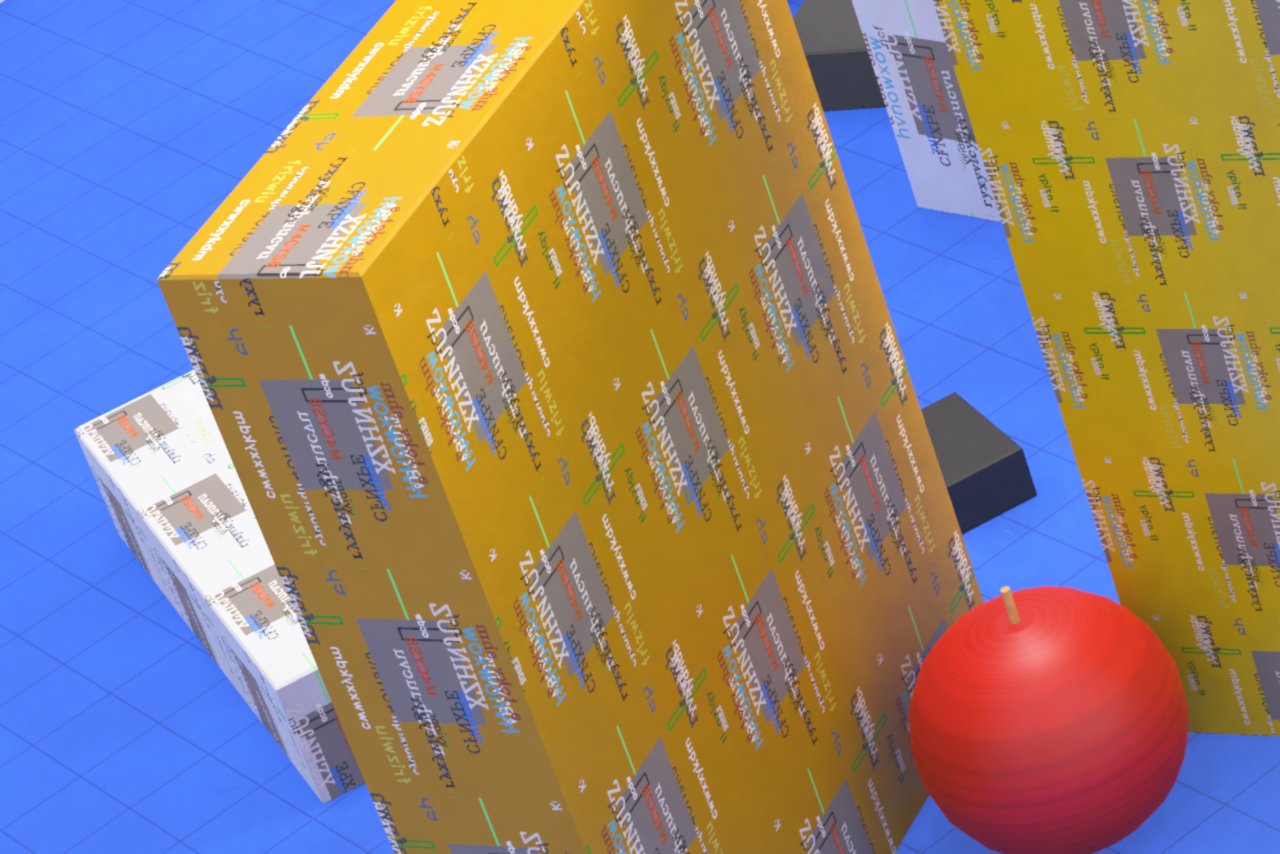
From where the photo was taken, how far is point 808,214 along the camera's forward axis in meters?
1.28

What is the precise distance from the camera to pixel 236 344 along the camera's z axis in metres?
1.13

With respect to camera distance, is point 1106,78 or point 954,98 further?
point 954,98

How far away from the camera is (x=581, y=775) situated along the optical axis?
118.4 centimetres

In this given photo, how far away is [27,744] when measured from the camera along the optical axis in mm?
1499

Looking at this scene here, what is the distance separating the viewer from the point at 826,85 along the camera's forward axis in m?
1.67

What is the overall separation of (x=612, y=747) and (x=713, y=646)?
0.175ft

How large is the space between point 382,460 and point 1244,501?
251 millimetres

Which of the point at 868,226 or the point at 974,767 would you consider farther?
the point at 868,226

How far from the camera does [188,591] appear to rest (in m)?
1.48

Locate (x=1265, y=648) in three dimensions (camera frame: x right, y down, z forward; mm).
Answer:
(162, 57, 1297)

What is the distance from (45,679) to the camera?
152.7 cm

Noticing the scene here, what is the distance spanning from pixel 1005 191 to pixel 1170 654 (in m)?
0.14

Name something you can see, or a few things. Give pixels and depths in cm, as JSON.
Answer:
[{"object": "block", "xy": [976, 462], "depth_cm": 143.6}]

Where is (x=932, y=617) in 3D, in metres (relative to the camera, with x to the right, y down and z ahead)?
(0.078, 0.051, 1.340)

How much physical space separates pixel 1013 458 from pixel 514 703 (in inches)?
12.14

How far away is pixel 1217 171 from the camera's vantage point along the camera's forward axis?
3.971 feet

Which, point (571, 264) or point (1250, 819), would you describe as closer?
point (571, 264)
